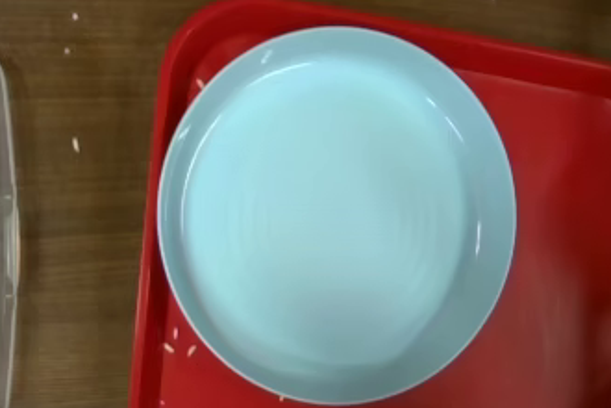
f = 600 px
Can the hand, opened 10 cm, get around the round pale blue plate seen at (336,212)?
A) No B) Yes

A

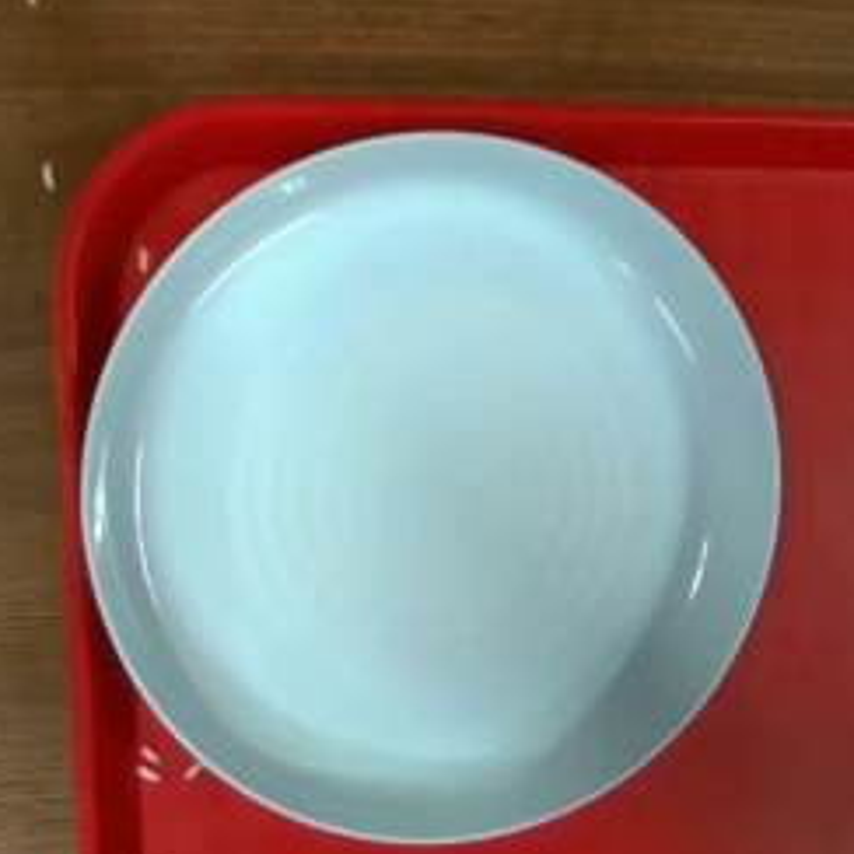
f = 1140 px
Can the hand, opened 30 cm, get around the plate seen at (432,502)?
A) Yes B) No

A

